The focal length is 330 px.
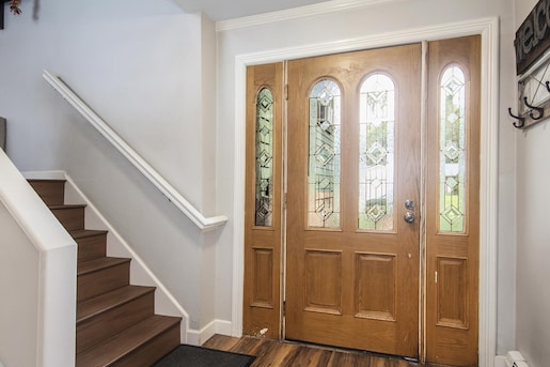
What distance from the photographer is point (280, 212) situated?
229cm

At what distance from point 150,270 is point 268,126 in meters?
1.33

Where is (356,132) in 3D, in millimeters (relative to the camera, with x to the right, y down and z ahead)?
(530, -332, 2123)

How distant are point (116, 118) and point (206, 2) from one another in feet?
3.50

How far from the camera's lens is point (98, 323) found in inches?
72.6

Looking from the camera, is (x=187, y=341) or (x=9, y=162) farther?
(x=187, y=341)

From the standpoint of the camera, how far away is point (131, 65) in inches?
97.0

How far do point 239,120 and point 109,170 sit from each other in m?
1.07

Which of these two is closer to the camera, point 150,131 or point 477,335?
point 477,335

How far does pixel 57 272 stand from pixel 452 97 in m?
2.18

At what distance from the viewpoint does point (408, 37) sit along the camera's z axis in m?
1.99

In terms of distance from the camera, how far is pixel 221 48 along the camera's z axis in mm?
2428

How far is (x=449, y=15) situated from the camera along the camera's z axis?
1.92m

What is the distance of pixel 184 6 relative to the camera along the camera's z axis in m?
2.23

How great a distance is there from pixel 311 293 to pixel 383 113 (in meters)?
1.28

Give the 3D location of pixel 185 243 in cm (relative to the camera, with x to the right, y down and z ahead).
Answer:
(-62, 41, 226)

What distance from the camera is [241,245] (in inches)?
92.4

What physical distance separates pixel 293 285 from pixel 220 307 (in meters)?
0.58

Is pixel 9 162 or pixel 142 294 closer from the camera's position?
pixel 9 162

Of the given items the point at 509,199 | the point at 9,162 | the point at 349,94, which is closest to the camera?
the point at 9,162

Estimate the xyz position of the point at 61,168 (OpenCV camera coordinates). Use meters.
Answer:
(-1.74, -0.12, 2.71)

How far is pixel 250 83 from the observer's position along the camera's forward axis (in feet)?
7.77

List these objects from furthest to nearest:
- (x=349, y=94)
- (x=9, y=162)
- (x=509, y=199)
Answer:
(x=349, y=94)
(x=509, y=199)
(x=9, y=162)
